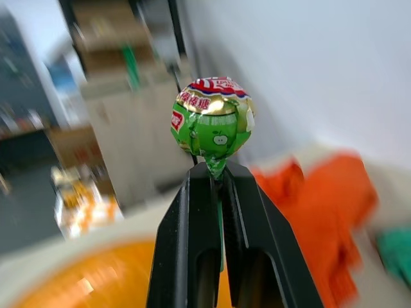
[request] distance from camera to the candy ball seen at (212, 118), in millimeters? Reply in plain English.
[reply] Roughly 73 mm.
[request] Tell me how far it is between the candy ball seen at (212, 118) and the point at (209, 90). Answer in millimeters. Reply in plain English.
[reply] I'd say 11 mm.
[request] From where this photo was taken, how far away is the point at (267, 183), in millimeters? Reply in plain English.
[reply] 500 mm or so.
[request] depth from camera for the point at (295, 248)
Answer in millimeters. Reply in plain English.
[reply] Estimated at 61 mm.
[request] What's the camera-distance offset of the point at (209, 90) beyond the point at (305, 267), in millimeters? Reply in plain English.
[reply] The point at (209, 90) is 21 mm farther back.
